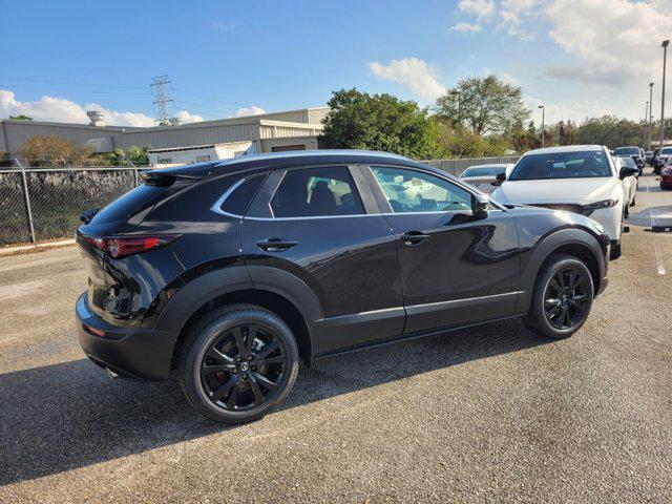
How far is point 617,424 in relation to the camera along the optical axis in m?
2.98

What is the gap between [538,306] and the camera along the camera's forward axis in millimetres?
4141

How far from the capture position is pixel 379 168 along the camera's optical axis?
3.62m

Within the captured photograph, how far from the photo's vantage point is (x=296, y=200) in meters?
3.30

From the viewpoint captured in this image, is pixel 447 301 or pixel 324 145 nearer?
pixel 447 301

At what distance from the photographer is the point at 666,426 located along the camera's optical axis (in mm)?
2939

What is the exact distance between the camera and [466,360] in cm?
402

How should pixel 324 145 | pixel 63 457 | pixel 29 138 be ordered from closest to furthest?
pixel 63 457 → pixel 324 145 → pixel 29 138

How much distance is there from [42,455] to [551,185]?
709 cm

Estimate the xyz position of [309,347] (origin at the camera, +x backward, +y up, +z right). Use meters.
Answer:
(-3.30, -0.65, -0.18)

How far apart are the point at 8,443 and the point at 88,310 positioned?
3.01 feet

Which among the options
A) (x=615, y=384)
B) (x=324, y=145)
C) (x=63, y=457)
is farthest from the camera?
(x=324, y=145)

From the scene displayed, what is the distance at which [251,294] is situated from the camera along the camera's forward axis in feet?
10.3

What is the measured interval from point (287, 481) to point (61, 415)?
182 centimetres

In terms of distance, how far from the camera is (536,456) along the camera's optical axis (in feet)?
8.91

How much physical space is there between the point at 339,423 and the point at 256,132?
96.7ft

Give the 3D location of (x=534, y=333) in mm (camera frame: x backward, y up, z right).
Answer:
(-4426, -744, 1820)

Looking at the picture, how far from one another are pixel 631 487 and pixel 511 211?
2.22 metres

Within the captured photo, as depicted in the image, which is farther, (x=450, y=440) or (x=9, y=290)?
(x=9, y=290)

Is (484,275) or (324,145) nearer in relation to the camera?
(484,275)

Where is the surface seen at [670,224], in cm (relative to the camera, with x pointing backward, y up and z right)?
(-1062, 61, 734)

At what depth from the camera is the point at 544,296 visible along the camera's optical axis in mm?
4160

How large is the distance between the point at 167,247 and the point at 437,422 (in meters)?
2.00
